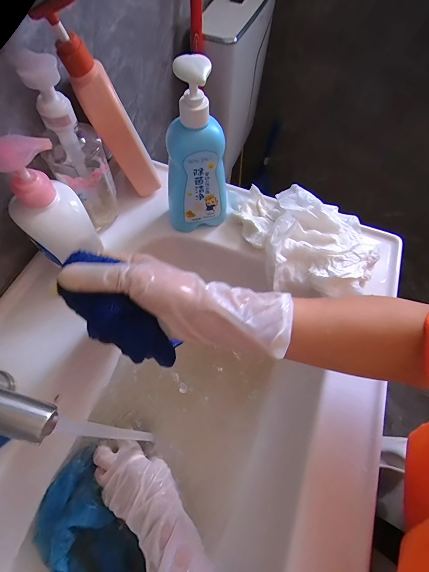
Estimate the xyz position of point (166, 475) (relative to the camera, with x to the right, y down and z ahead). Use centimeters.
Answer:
(-6.2, 24.2, 36.6)

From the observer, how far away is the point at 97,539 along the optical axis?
351 millimetres

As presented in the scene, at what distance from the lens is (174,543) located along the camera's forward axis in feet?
0.944

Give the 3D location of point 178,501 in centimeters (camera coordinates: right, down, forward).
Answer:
(-4.3, 25.8, 34.3)

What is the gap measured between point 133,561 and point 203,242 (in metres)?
0.412

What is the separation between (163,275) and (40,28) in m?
0.296

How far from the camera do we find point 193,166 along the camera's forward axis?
32.9cm

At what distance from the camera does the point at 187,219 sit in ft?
1.332

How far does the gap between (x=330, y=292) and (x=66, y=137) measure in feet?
1.168

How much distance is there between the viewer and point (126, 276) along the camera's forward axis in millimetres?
226

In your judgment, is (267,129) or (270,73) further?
(267,129)

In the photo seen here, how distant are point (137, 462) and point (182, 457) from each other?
0.061 m

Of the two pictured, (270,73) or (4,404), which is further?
(270,73)

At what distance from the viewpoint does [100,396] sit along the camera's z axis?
42.9 centimetres

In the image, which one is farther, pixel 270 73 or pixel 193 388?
pixel 270 73

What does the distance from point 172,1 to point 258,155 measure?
3.094ft

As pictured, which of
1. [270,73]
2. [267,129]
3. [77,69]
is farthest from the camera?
[267,129]

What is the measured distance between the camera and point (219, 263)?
431 millimetres

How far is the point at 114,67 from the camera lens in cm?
41.6

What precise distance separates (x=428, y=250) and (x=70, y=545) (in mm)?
1754

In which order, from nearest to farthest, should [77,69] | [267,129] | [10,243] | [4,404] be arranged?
[4,404] < [77,69] < [10,243] < [267,129]

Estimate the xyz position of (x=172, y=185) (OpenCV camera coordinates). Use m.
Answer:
(-0.056, -0.132, 0.378)

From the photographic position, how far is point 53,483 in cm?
37.0
